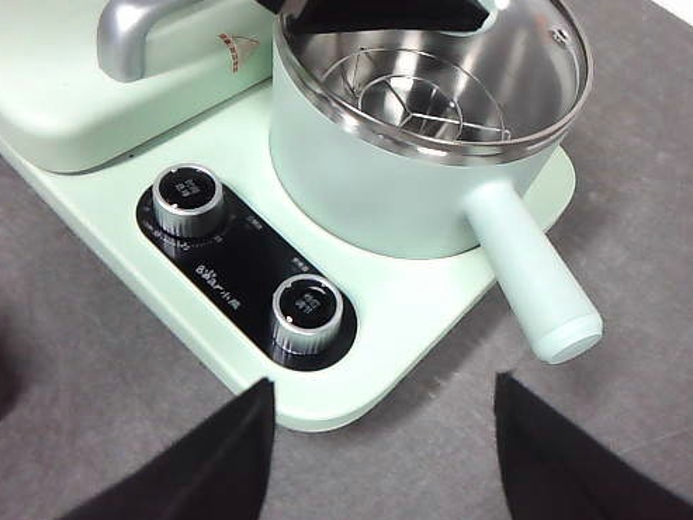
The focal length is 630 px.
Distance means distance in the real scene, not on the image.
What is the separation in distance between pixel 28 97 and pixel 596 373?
348mm

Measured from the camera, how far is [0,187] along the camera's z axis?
392 millimetres

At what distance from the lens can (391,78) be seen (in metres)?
0.365

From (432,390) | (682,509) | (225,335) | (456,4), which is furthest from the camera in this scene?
(432,390)

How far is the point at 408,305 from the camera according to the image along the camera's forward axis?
325 millimetres

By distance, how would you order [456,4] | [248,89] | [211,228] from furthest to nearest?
[248,89] > [211,228] > [456,4]

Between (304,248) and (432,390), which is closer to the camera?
(304,248)

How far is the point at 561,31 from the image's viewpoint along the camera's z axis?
1.025 feet

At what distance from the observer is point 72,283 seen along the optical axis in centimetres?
36.6

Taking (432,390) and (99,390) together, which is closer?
(99,390)

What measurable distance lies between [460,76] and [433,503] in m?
0.232

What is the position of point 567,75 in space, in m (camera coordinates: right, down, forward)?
(0.110, -0.092, 0.308)

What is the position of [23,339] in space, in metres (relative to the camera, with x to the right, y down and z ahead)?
(-0.169, 0.041, 0.345)

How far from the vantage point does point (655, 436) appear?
36.6 centimetres

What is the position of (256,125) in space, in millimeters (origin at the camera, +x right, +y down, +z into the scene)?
(-53, -79, 376)

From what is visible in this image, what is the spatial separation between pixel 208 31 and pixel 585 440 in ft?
1.040

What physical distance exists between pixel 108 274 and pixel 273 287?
11.2 cm

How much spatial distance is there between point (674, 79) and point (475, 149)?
1.277 feet

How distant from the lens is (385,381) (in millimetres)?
302

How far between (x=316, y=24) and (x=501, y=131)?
0.395 feet

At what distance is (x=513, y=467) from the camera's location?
0.350ft

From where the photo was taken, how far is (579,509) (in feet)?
0.263

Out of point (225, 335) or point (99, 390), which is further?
point (99, 390)
